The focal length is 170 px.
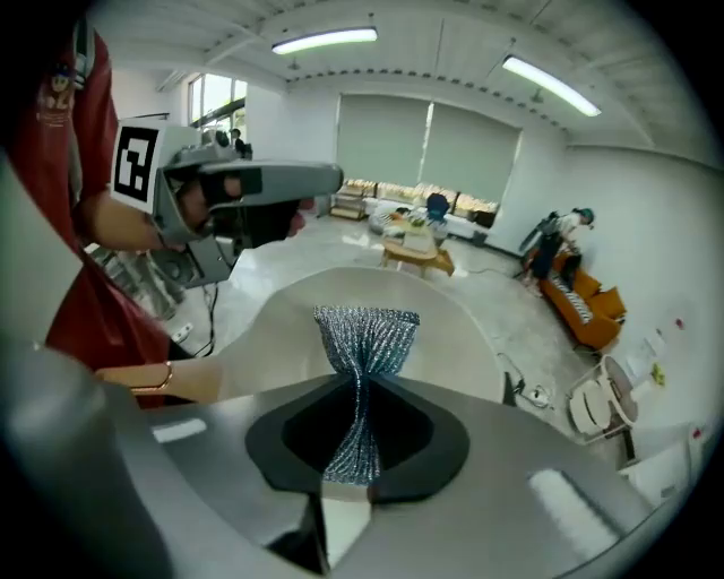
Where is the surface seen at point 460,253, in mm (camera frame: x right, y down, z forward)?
(1624, -605, 2580)

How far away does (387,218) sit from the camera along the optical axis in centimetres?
283.8

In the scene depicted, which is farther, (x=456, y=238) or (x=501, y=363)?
(x=456, y=238)

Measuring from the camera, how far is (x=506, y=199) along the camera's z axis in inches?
95.43

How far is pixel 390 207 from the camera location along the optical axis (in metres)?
2.96

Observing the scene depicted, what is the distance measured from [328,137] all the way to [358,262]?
2770mm

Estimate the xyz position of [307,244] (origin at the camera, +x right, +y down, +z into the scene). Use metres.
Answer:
(-0.792, -0.645, 2.317)

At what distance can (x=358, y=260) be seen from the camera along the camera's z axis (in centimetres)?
210.6

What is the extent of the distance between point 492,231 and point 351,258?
289.3 centimetres

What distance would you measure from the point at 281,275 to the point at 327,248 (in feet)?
2.58

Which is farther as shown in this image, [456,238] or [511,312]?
[456,238]

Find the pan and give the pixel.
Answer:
(458, 327)

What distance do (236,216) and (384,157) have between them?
143.68 inches

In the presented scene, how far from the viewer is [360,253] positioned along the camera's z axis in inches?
87.95

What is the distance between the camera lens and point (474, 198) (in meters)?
2.76

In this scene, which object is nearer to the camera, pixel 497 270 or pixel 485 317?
pixel 485 317

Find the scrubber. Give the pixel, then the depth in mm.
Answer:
(367, 339), 99 mm

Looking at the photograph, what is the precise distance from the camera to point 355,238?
2.61m

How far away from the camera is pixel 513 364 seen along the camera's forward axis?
3.468 ft
